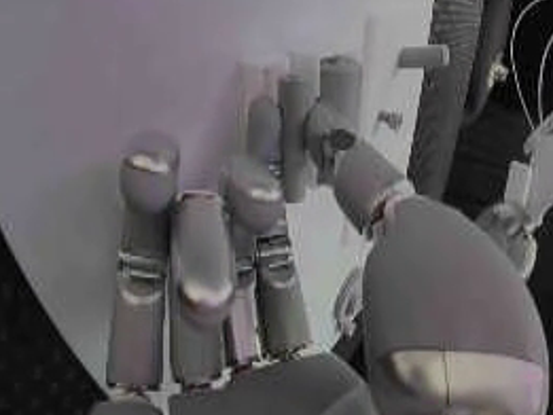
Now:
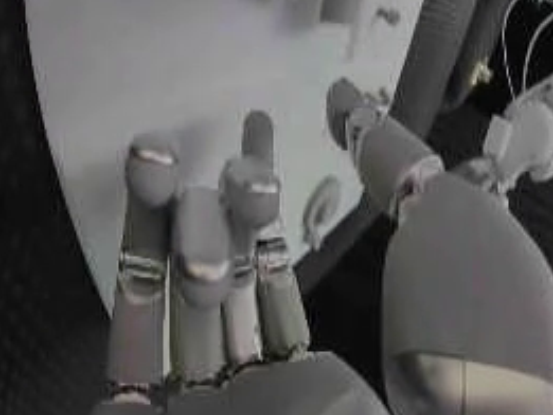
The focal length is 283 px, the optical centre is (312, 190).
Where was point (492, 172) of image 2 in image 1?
[517, 215]
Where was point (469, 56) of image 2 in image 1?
[482, 59]
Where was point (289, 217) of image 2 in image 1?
[318, 320]
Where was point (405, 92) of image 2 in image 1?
[421, 151]
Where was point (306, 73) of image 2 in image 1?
[313, 211]
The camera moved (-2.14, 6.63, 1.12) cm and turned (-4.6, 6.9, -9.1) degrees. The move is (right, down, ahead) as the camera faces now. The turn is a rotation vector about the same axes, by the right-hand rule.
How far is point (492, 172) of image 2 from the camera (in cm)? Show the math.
Same point in image 1: (517, 215)
Lens distortion: too large to triangulate
Estimated depth ≈ 38.2 cm
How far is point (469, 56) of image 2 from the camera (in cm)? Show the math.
Same point in image 1: (482, 59)
Lens distortion: too large to triangulate
Estimated depth ≈ 125.8 cm
